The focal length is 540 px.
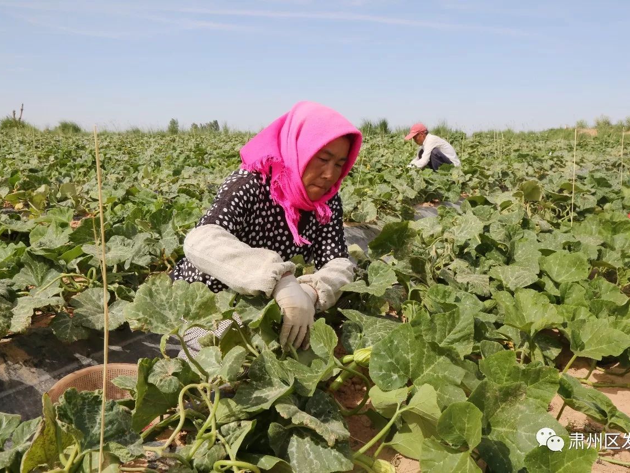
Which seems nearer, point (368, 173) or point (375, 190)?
point (375, 190)

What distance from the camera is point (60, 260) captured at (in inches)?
91.0

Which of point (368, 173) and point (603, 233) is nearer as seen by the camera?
point (603, 233)

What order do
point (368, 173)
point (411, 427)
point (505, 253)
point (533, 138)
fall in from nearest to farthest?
point (411, 427) → point (505, 253) → point (368, 173) → point (533, 138)

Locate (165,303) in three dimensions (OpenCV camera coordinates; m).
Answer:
(-0.42, 0.19, 1.52)

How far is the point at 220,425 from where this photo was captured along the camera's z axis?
1400mm

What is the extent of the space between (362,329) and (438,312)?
1.41 ft

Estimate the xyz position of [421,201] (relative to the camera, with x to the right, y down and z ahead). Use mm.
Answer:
(1070, -349, 5332)

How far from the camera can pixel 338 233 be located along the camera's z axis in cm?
239

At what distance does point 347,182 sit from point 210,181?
1.31 m

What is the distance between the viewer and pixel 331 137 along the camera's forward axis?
6.53ft

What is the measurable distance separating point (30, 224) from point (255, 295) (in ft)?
6.08

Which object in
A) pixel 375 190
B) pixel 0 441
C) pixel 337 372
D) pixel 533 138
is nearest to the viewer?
pixel 0 441

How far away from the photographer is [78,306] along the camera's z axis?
78.9 inches

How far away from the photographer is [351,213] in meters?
3.96

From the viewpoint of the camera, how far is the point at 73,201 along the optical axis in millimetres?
4087

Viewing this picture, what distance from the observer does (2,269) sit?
2230 mm

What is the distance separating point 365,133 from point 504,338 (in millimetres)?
15379

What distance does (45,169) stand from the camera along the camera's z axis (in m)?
5.74

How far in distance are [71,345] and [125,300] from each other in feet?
0.86

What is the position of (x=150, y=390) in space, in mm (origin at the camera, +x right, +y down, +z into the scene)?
(-416, 391, 1368)

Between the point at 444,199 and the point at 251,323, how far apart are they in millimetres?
4197

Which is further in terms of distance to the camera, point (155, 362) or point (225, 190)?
point (225, 190)
